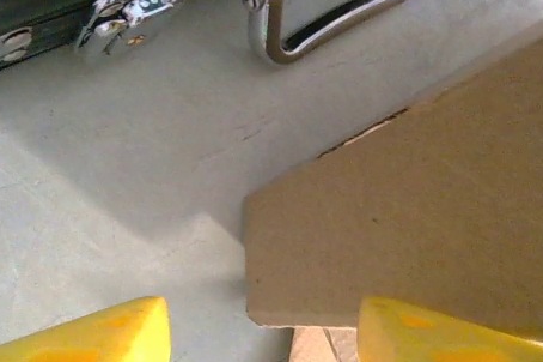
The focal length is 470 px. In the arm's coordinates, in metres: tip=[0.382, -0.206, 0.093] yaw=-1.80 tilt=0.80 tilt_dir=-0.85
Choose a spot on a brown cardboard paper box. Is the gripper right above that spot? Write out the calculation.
Brown cardboard paper box: at (492, 206)
Going straight down, the gripper lands at: (152, 286)
Offset right in the picture ≈ 0.028 m
Offset up in the picture ≈ 0.022 m
Picture right, in the arm's axes = (cos(yaw), sin(yaw)) = (cos(-1.80), sin(-1.80)) = (-0.227, -0.974)
Picture up, in the arm's axes = (-sin(yaw), cos(yaw)) = (0.974, -0.227)
Move = offset right × picture right + offset up × picture up = 0.028 × (-0.227, -0.974) + 0.022 × (0.974, -0.227) = (0.015, -0.032) m
New position = tip + move = (0.382, -0.206) + (0.015, -0.032) = (0.397, -0.238) m
Distance to move = √(0.015² + (-0.032)²) = 0.035 m
Lined up (within 0.02 m)? 0.035 ≥ 0.02, so no
